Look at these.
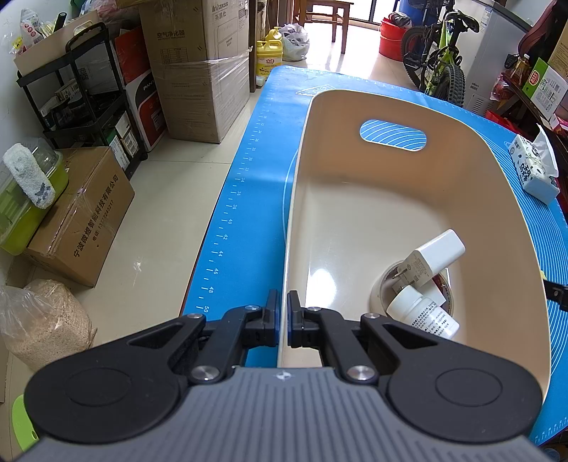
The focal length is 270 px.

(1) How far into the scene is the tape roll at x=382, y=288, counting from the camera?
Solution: roughly 237 mm
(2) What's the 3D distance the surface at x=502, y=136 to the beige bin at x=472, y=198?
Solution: roughly 426 mm
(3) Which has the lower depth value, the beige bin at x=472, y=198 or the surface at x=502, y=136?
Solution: the beige bin at x=472, y=198
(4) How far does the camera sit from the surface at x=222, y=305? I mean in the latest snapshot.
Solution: roughly 238 mm
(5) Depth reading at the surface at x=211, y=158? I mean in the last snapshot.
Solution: roughly 975 mm
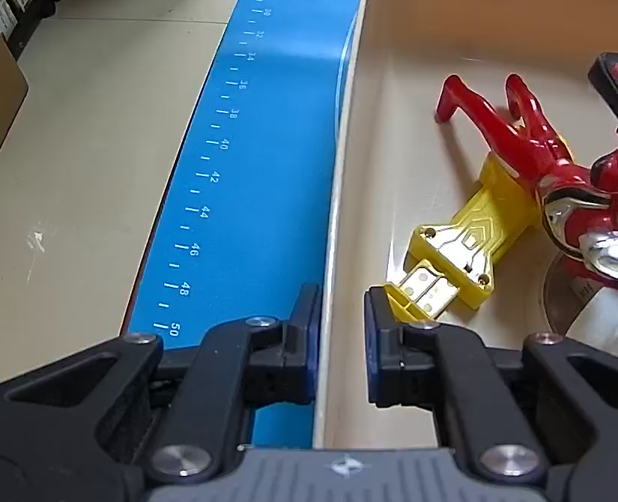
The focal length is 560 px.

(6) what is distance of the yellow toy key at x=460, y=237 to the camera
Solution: roughly 232 mm
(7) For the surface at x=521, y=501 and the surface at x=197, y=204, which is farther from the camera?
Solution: the surface at x=197, y=204
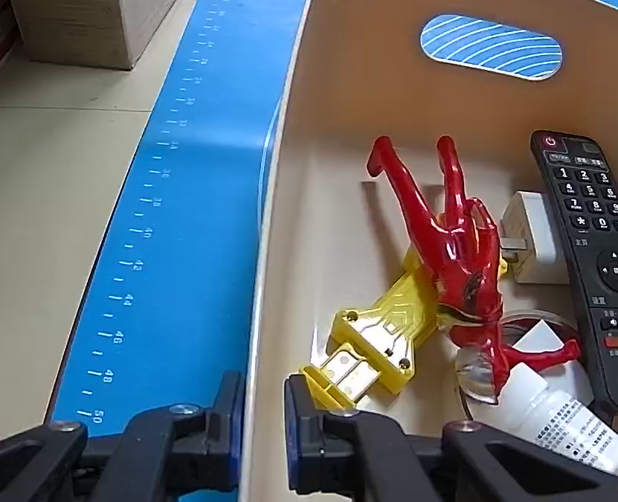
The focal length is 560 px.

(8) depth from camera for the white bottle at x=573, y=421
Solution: roughly 189 mm
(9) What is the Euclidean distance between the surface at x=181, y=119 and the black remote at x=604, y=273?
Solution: roughly 254 mm
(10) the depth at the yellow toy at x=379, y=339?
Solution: roughly 233 mm
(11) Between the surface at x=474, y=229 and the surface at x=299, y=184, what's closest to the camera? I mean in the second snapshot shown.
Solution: the surface at x=474, y=229
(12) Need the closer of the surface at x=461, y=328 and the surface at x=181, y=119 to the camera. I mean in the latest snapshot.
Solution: the surface at x=461, y=328
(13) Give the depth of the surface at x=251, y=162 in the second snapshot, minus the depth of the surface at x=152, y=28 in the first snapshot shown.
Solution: -304 mm
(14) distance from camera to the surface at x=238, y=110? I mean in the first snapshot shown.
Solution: roughly 1093 mm
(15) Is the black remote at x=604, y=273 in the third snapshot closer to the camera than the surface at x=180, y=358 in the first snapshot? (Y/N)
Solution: N
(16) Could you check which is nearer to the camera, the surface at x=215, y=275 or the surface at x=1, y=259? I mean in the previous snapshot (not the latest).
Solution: the surface at x=215, y=275
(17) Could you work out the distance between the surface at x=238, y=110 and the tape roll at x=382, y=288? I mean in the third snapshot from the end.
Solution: roughly 1090 mm
